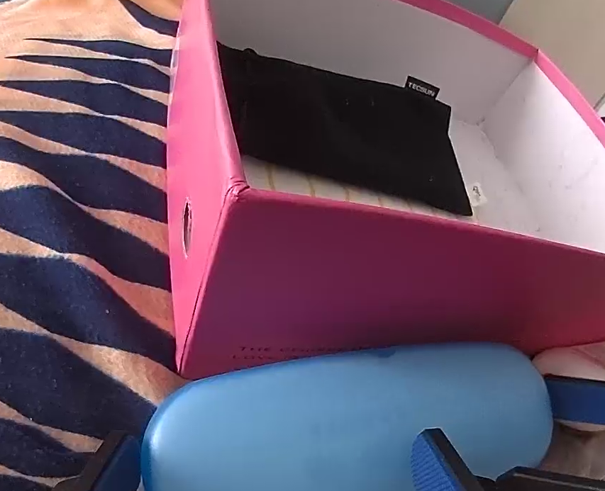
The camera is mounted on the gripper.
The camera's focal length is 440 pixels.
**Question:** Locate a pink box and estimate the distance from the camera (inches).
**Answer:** (383, 283), 4.9 inches

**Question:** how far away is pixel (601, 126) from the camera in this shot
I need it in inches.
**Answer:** 10.6 inches.

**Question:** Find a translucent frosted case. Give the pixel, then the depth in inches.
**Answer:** Not in the image.

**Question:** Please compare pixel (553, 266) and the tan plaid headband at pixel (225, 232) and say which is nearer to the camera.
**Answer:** Tan plaid headband not found.

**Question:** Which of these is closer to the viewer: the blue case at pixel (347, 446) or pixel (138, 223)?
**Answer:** The blue case at pixel (347, 446).

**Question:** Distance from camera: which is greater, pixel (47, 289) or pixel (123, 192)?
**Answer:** Pixel (123, 192).

